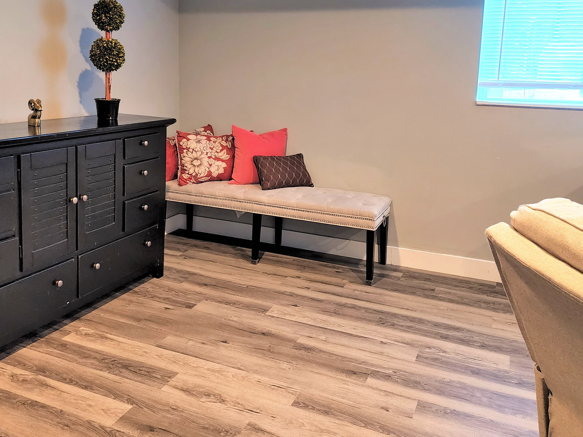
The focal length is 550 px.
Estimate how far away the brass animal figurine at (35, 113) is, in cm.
277.5
